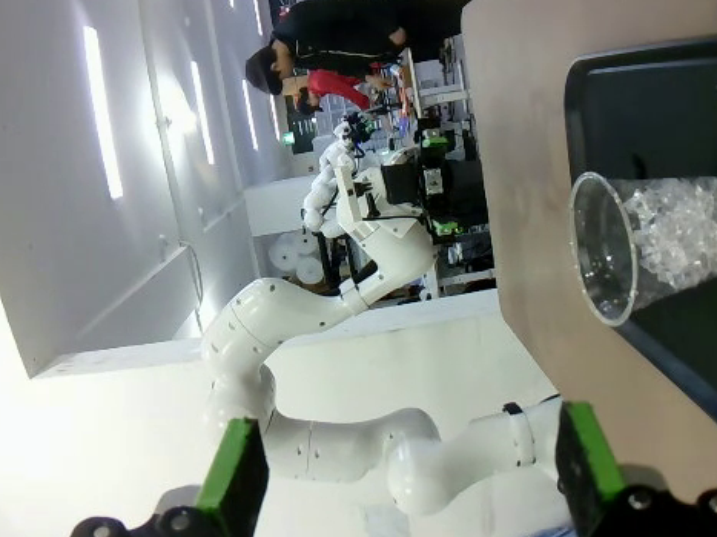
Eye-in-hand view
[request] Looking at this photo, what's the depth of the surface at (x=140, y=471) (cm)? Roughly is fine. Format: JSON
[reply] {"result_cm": 212}
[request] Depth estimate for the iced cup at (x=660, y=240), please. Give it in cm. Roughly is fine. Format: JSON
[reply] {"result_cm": 28}
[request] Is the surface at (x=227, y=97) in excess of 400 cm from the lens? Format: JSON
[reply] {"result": true}
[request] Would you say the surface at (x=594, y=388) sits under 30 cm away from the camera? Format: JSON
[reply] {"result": false}
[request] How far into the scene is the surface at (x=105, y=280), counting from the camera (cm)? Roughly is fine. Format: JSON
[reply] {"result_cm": 295}
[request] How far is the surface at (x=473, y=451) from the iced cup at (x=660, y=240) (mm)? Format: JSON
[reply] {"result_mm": 679}
